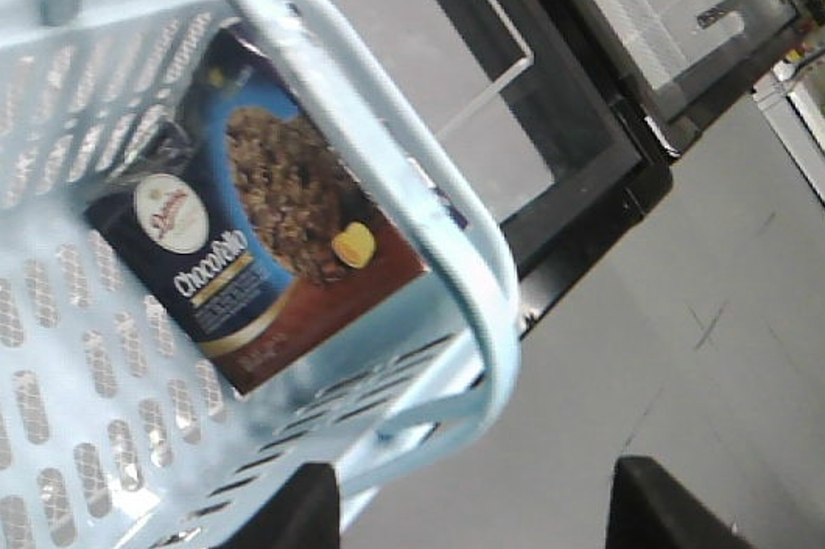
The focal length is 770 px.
Operator: What's the sideways correction so the jaws line up with the cookies @ <256, 213>? Roughly is fine.
Robot: Looks like 4 in to the left.
Operator: Could you tell me how far to the left or right the light blue basket @ <92, 402> is from the fingers? Roughly is fine.
Robot: Approximately 7 in to the left.
Operator: Say the depth of the cookies @ <256, 213>. Roughly is fine.
Robot: Estimated at 14 in.
